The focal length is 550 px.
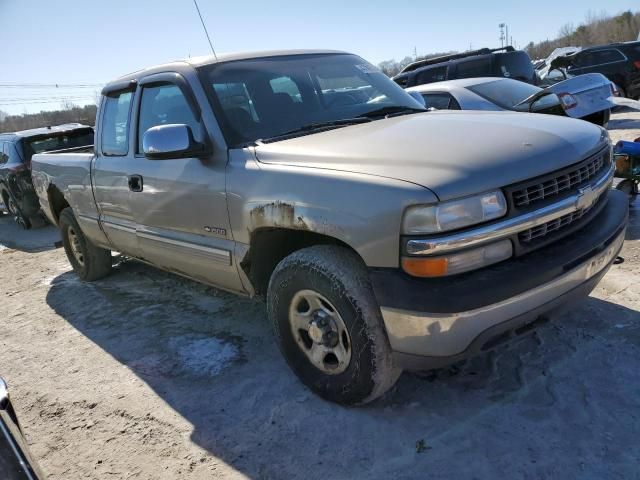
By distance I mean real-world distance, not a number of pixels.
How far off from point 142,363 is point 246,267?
1158 millimetres

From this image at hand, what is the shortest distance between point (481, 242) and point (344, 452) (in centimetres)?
116

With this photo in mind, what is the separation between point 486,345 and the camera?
2377 millimetres

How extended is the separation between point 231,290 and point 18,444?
1.99 m

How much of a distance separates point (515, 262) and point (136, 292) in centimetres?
392

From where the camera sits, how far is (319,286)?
2.67 meters

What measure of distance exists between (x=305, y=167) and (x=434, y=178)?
696 mm

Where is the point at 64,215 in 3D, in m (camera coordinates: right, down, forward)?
(-2.65, -0.25, 5.70)

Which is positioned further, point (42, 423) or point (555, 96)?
point (555, 96)

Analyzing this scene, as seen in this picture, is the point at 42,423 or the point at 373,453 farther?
the point at 42,423

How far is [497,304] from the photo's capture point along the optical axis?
2.26m

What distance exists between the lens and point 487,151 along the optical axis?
2.47 meters

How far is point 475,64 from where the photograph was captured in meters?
10.5

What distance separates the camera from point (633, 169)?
5453 millimetres

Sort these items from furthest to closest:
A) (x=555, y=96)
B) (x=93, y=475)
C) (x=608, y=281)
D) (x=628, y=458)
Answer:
(x=555, y=96) → (x=608, y=281) → (x=93, y=475) → (x=628, y=458)

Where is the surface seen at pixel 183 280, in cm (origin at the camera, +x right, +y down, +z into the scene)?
(-134, 40, 541)

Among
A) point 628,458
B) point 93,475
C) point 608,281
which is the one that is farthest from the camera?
point 608,281

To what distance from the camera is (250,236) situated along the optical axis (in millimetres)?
3074

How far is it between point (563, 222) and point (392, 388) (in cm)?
124

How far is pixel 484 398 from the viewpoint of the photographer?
9.25 ft

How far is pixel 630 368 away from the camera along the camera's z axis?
2889 mm

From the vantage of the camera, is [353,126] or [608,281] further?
[608,281]

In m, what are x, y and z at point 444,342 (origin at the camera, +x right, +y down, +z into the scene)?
(0.52, 0.43, 2.31)
